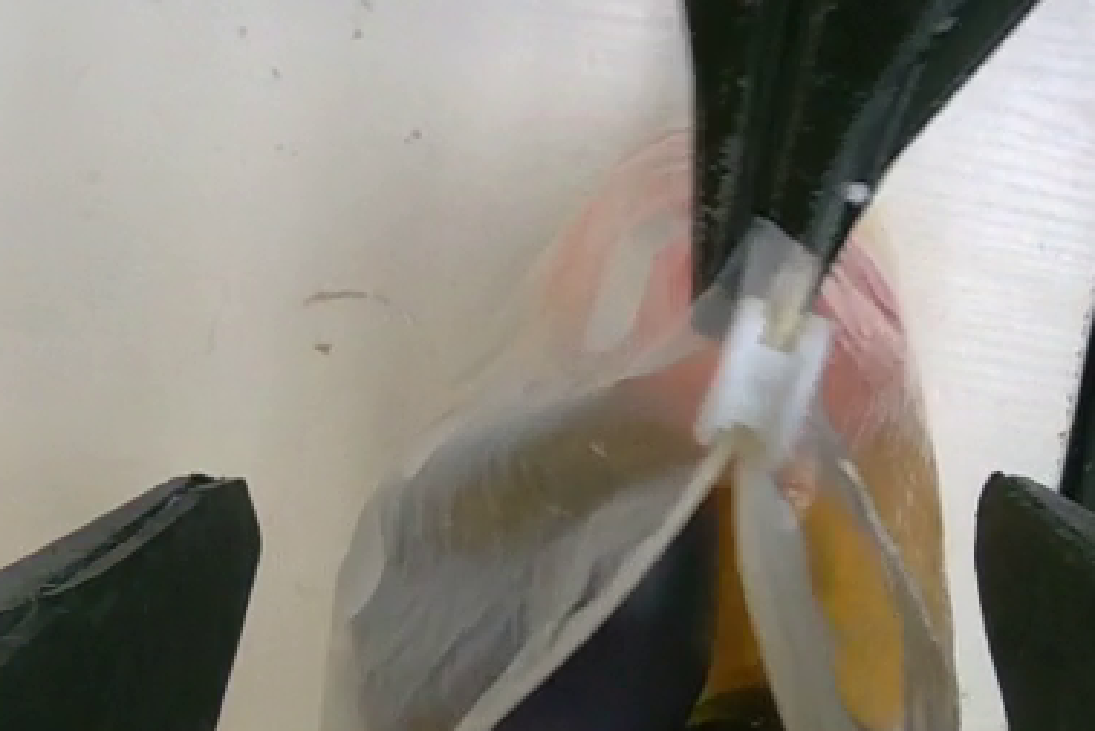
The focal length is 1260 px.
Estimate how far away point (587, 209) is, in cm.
38.5
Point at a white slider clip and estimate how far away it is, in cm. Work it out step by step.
Position in the image: (761, 397)
Edges: (720, 366), (816, 398)
Apparent span = sqrt((816 - 720)**2 + (398 - 366)**2) = 101 px
Actual span ~ 1.1 cm
Depth = focal length * actual span / apparent span = 1260 * 1.1 / 101 = 13.7 cm
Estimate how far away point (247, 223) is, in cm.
39.3
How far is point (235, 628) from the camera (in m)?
0.141
